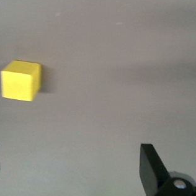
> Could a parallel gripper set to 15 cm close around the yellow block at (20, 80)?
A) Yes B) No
A)
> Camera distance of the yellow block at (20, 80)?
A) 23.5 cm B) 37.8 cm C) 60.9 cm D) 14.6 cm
B)
